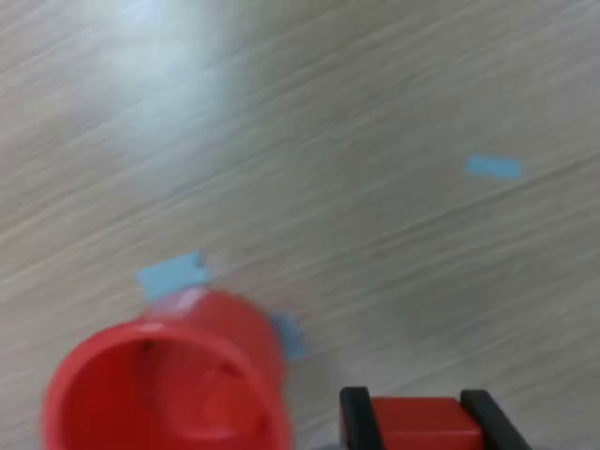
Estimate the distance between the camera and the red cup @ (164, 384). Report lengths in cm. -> ~28.7 cm
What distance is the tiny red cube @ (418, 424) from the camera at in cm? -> ~14.6 cm
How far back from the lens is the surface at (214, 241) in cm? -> ~27.7 cm
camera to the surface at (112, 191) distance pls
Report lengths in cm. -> ~27.5 cm
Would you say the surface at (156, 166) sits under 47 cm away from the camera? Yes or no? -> yes
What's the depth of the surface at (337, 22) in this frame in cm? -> ~25.2 cm
